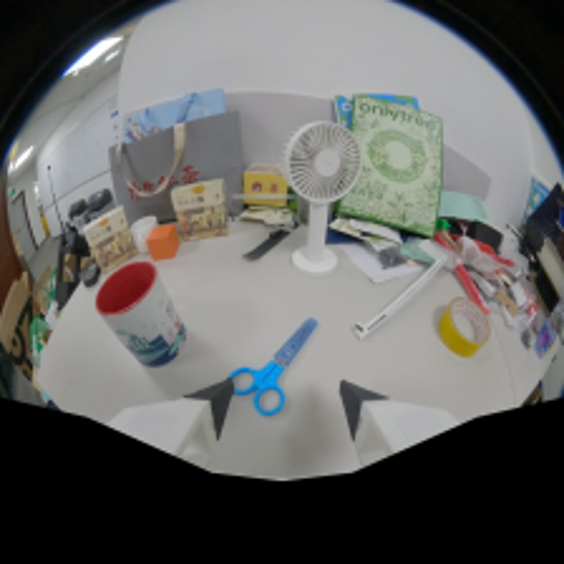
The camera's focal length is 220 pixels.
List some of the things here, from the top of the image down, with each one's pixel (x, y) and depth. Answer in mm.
- white desk fan: [323, 162], 232 mm
- gray paper bag: [144, 174], 340 mm
- yellow box: [258, 180], 417 mm
- green paper package: [401, 180], 342 mm
- beige snack box: [200, 210], 369 mm
- beige snack box: [109, 237], 320 mm
- orange cube: [164, 242], 348 mm
- red pen: [462, 273], 297 mm
- white and red mug: [132, 300], 224 mm
- blue scissors: [265, 378], 202 mm

